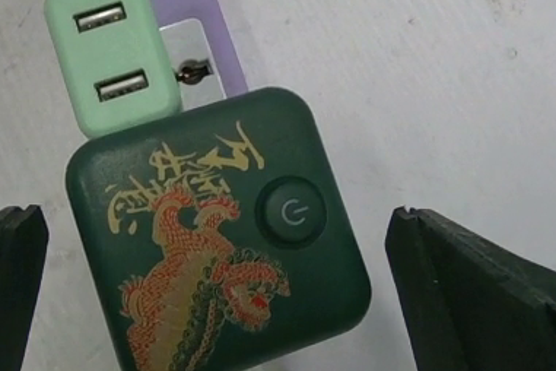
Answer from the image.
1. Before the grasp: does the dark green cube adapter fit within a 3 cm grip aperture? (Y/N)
N.
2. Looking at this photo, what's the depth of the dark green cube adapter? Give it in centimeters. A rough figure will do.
13 cm.
